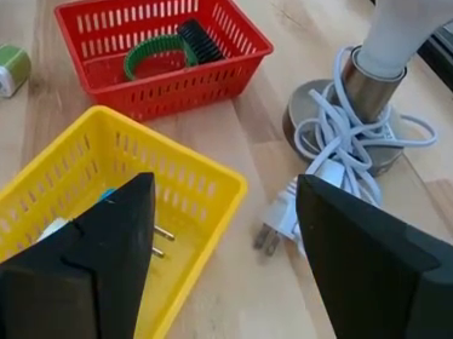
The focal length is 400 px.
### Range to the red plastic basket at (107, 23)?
354 mm

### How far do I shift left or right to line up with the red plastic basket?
left 86 mm

